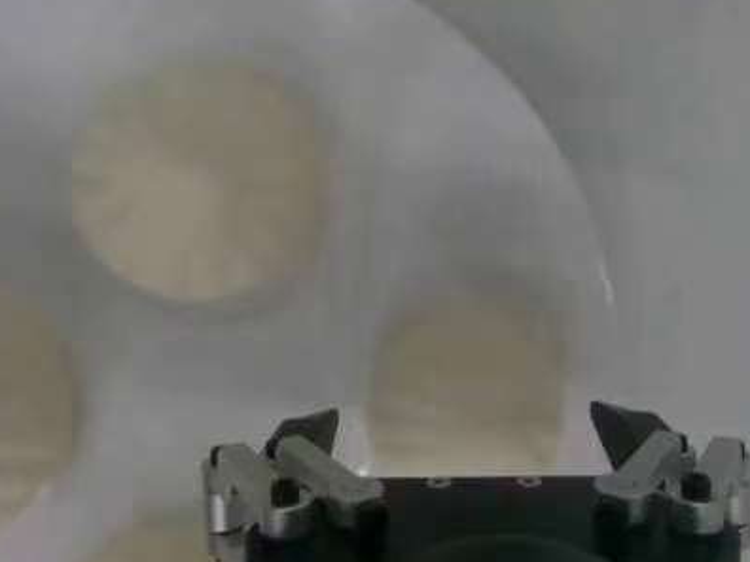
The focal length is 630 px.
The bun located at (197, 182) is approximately 8.2 centimetres in width.
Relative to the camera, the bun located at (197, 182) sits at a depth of 21.8 centimetres.
